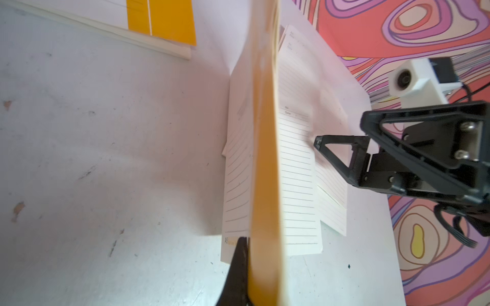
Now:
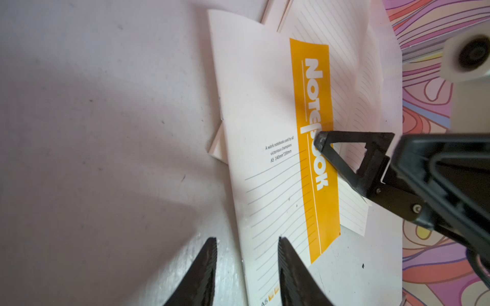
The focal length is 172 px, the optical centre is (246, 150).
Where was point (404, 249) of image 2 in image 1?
[402, 270]
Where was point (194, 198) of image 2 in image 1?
[213, 174]
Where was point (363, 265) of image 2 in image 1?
[349, 266]
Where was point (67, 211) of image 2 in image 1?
[159, 168]
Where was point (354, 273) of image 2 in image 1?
[339, 269]
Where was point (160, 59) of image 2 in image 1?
[198, 103]
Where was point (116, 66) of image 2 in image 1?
[181, 106]
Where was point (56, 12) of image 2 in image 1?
[162, 86]
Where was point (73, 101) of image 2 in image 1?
[164, 120]
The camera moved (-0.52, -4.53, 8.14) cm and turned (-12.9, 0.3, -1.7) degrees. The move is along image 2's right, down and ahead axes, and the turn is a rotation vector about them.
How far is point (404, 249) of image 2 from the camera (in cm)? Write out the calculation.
Same point in image 1: (402, 270)
Lens distortion: small, but non-square pixels can throw off triangulation
Depth ≈ 53.8 cm
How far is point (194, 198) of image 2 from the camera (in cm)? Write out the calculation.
Same point in image 1: (213, 174)
Lens distortion: small
Without the rotation = (213, 174) rotated by (12.9, -0.3, 1.7) degrees = (212, 134)
Parallax in y = 134 - 198 = -64 px
Pixels from centre = 134 - 150 = -16 px
Depth = (focal length × move down - pixels from centre × move ahead) / parallax = (172 × (-4.53) - (-16) × 8.14) / (-64) = (-779.16 - (-130.24)) / (-64) = -648.92 / (-64) = 10.1 cm
